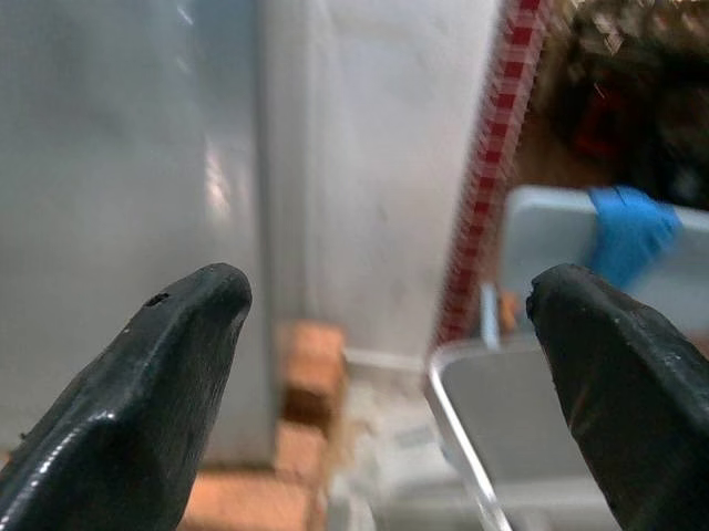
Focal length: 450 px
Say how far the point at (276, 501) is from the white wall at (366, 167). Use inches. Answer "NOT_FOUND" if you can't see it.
approximately 24.0in

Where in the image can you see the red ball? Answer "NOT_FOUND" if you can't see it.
NOT_FOUND

